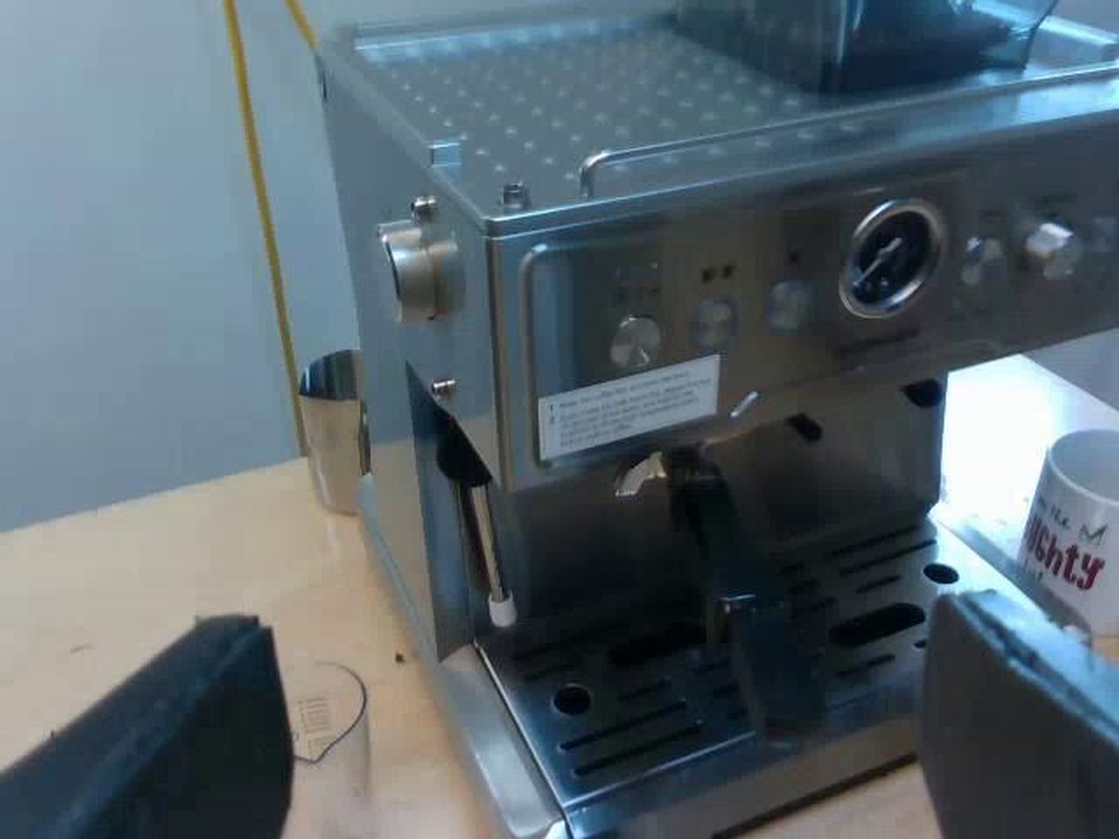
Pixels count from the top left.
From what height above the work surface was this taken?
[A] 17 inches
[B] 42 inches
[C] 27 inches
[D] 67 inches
A
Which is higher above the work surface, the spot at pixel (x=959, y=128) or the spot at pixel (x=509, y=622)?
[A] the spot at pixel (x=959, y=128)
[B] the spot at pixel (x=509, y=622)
A
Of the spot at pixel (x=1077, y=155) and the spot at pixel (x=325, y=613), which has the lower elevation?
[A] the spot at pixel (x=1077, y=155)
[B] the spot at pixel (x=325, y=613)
B
